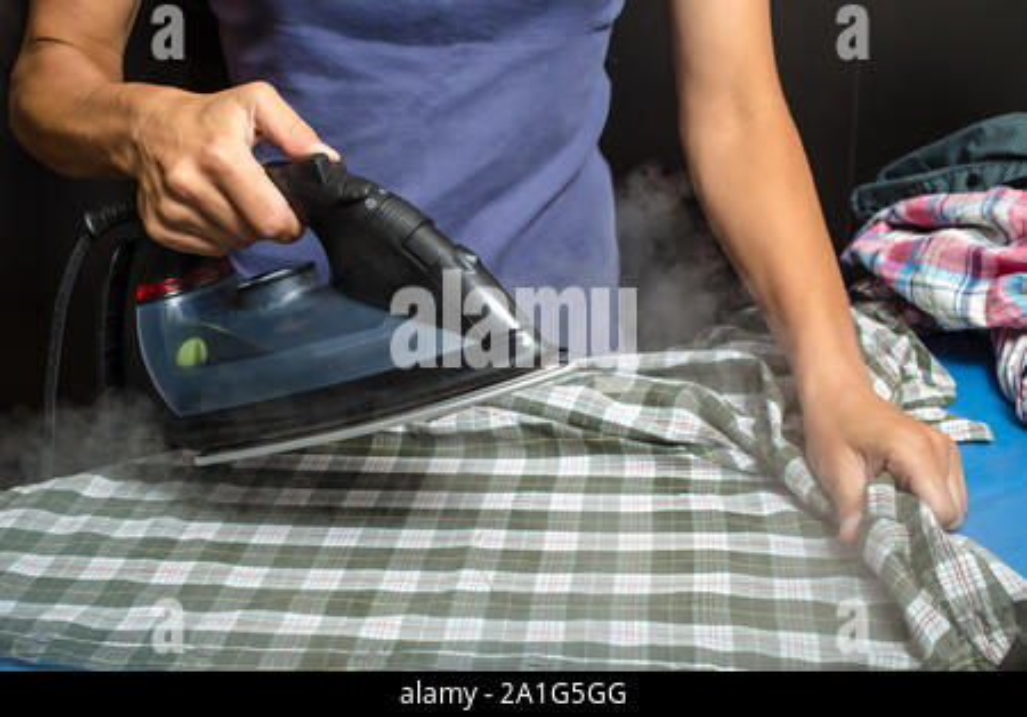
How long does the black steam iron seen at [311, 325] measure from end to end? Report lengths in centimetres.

28.0 cm

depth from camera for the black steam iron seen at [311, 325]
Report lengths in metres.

0.889 m

